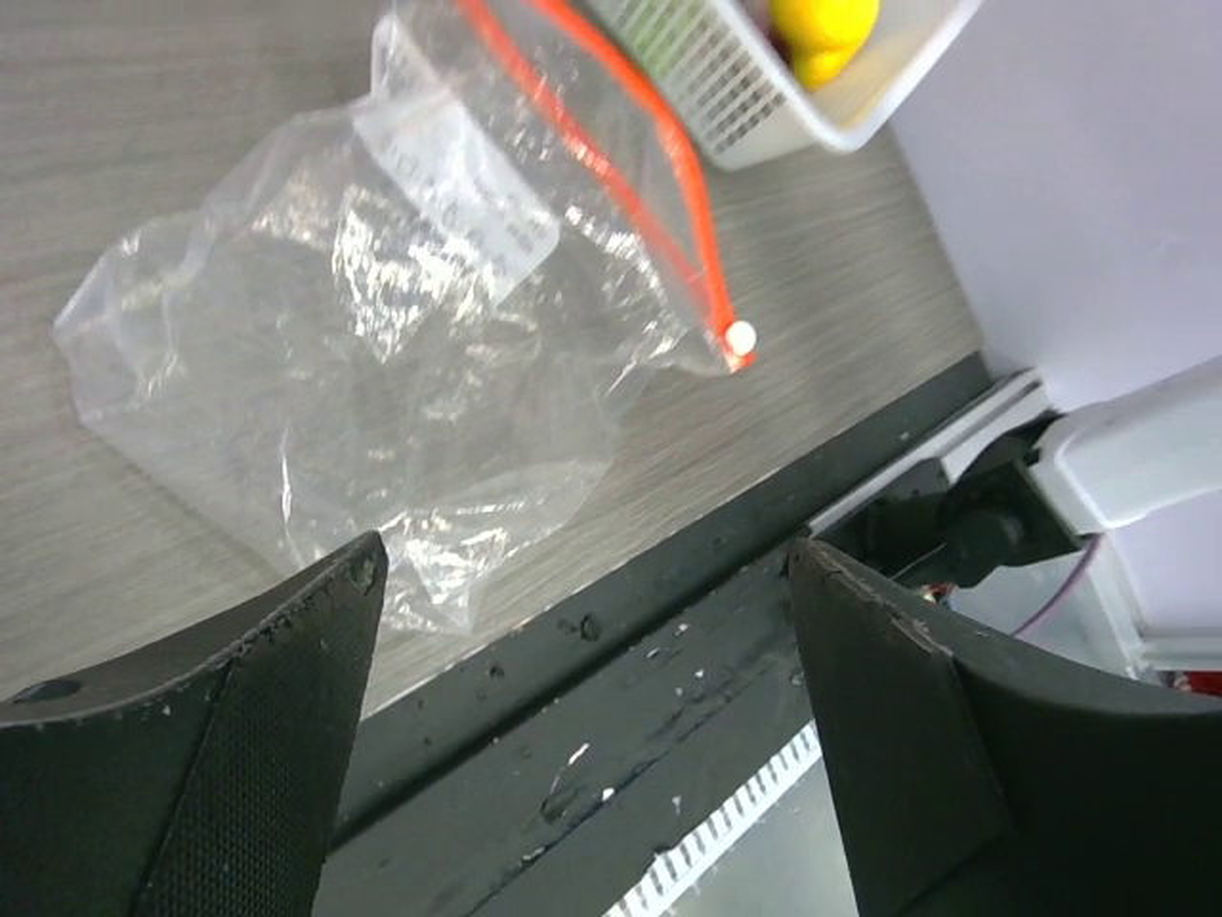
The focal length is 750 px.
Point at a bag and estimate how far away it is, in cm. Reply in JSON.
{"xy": [396, 335], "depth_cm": 38.2}
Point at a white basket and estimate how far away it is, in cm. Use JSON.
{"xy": [739, 104], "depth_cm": 47.2}
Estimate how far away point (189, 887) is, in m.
0.08
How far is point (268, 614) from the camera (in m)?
0.10
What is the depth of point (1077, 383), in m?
0.70
